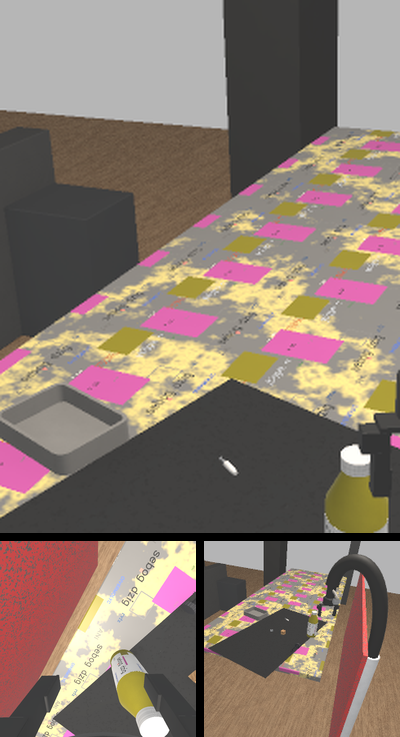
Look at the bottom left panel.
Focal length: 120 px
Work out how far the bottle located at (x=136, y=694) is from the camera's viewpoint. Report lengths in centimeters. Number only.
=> 15.0
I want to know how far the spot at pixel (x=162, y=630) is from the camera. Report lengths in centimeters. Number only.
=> 26.3
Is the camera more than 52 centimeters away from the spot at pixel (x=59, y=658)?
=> yep
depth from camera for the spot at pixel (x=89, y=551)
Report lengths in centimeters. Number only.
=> 59.7
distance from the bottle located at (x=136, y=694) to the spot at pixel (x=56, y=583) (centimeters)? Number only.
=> 42.1
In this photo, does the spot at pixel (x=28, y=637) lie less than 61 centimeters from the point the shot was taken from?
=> yep
